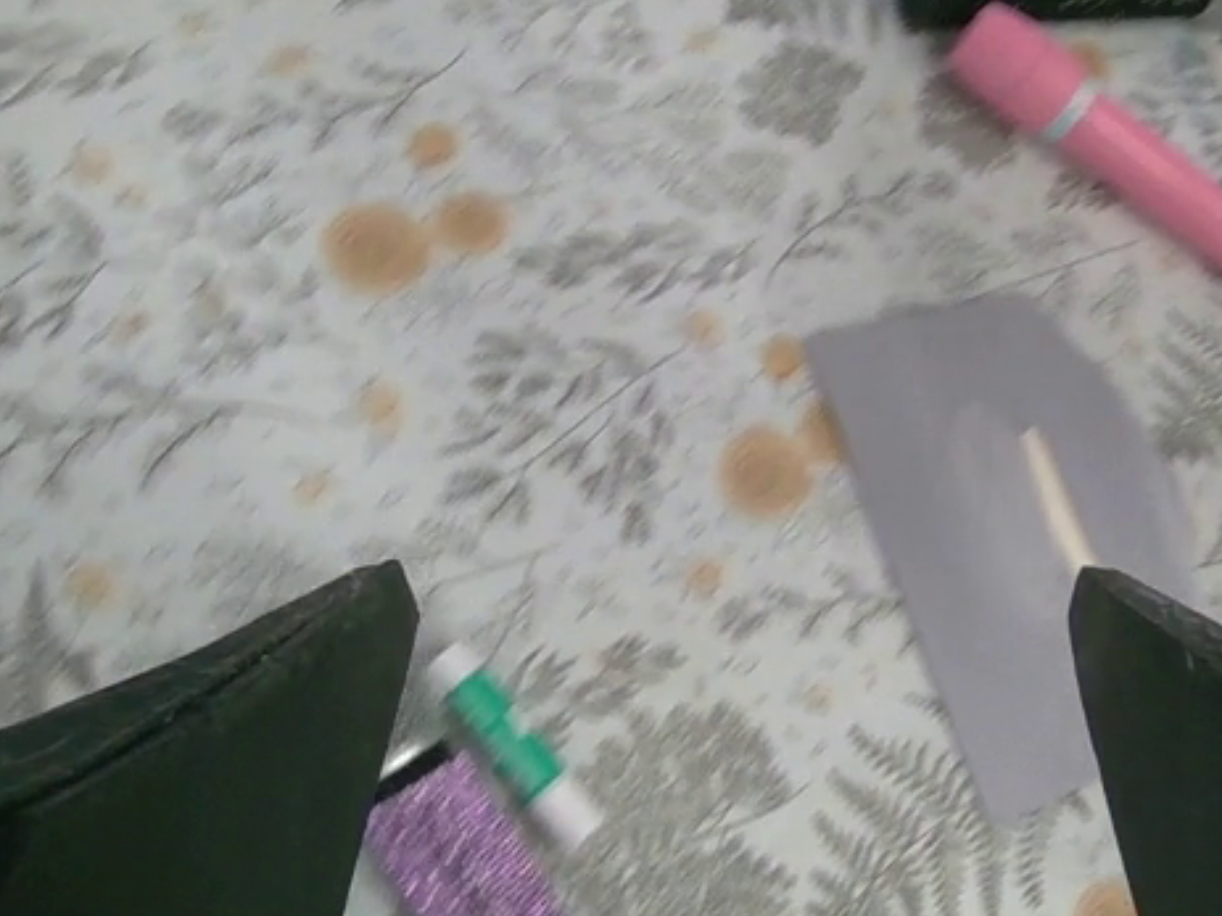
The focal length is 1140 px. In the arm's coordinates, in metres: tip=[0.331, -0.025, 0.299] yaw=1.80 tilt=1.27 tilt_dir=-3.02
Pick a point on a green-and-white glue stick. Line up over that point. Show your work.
Green-and-white glue stick: at (523, 756)
Going straight down, the gripper lands at: (488, 785)
Error right in the picture ≈ 0.010 m
Error up in the picture ≈ 0.008 m
Picture right, in the arm's axes = (cos(yaw), sin(yaw)) = (cos(1.80), sin(1.80)) = (-0.227, 0.974)
Picture up, in the arm's axes = (-sin(yaw), cos(yaw)) = (-0.974, -0.227)
Move = error right × picture right + error up × picture up = 0.010 × (-0.227, 0.974) + 0.008 × (-0.974, -0.227) = (-0.010, 0.008) m
Target = tip + move = (0.331, -0.025) + (-0.010, 0.008) = (0.321, -0.017) m
Length of the move = √((-0.010)² + 0.008²) = 0.013 m
Lined up to begin with (within 0.02 m)? 0.013 < 0.02, so yes
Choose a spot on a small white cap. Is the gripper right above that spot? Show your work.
Small white cap: at (568, 814)
Going straight down, the gripper lands at: (488, 785)
Error right in the picture ≈ 0.026 m
Error up in the picture ≈ -0.010 m
Picture right, in the arm's axes = (cos(yaw), sin(yaw)) = (cos(1.80), sin(1.80)) = (-0.227, 0.974)
Picture up, in the arm's axes = (-sin(yaw), cos(yaw)) = (-0.974, -0.227)
Move = error right × picture right + error up × picture up = 0.026 × (-0.227, 0.974) + (-0.010) × (-0.974, -0.227) = (0.004, 0.028) m
Target = tip + move = (0.331, -0.025) + (0.004, 0.028) = (0.335, 0.003) m
Length of the move = √(0.004² + 0.028²) = 0.028 m
Lined up (within 0.02 m)? 0.028 ≥ 0.02, so no
